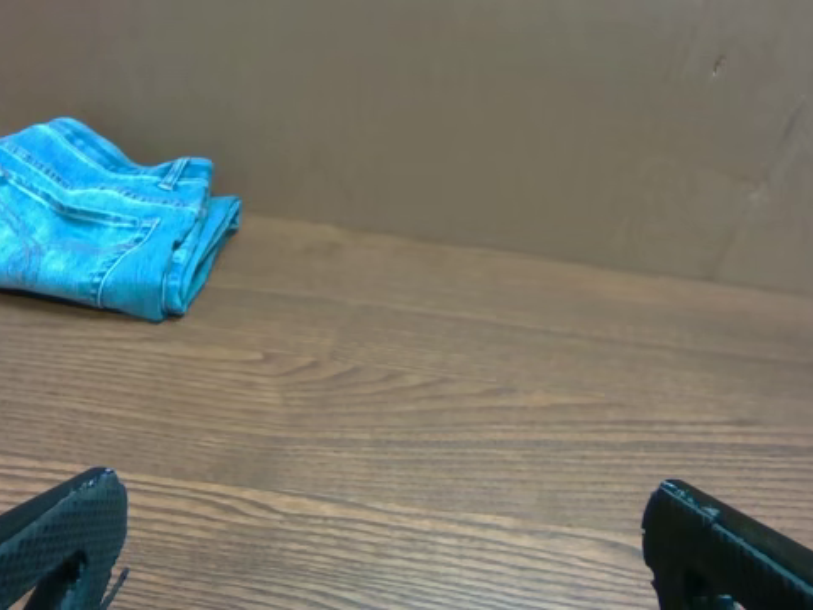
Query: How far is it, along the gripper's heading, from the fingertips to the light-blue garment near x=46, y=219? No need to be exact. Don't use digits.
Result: Thirty-five centimetres
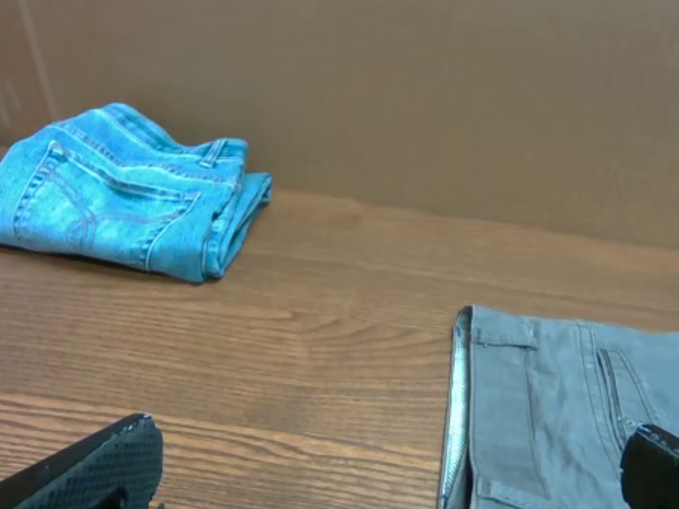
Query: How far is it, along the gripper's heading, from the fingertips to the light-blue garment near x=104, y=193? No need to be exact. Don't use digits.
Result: Thirty-six centimetres
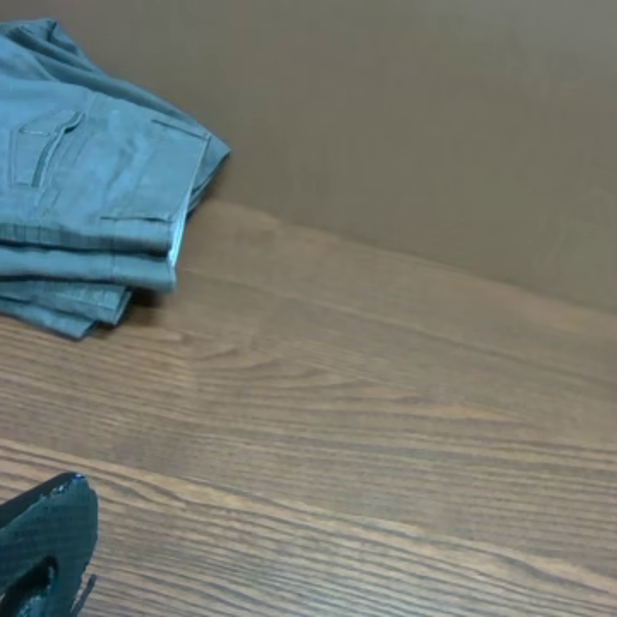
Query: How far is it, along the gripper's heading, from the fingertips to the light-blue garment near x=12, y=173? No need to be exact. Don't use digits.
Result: Thirty centimetres
